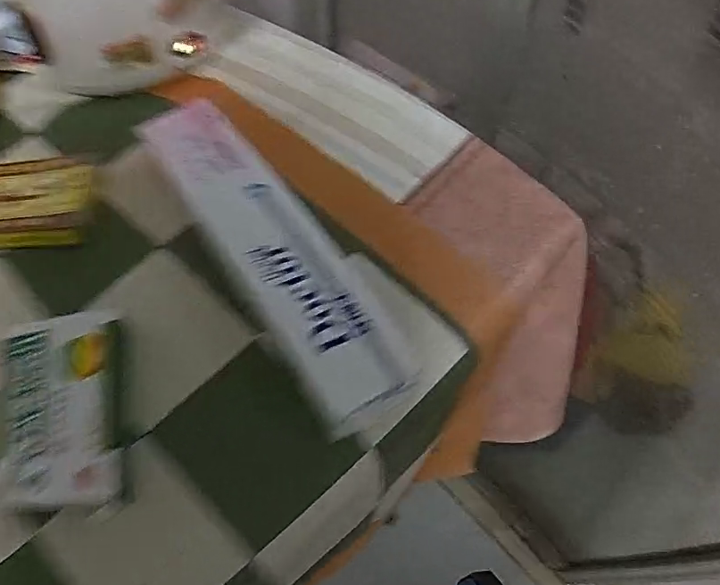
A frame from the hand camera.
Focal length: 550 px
Question: For my depth test, please say which of the yellow box at [3, 202] and the green-and-white checkered table at [189, 527] is the farther object.
A) the green-and-white checkered table B) the yellow box
Answer: B) the yellow box

Question: Find the distance between the green-and-white carton at [61, 408] and the camera.
A) 40 centimetres B) 69 centimetres C) 23 centimetres
Answer: C) 23 centimetres

Question: Is pixel [245, 154] or is pixel [307, 447] the farther one from the camera?
A) pixel [307, 447] B) pixel [245, 154]
Answer: B) pixel [245, 154]

Question: Depth of pixel [25, 28] from the viewer?
A) 30 centimetres B) 21 centimetres C) 14 centimetres D) 43 centimetres
Answer: A) 30 centimetres

Question: Guess how far pixel [440, 161] is from the lens.
A) 135 centimetres B) 84 centimetres C) 33 centimetres D) 53 centimetres
Answer: C) 33 centimetres

Question: Pixel [226, 30] nearer to the lens than the long white box at [304, 277]?
A) Yes B) No
Answer: B) No

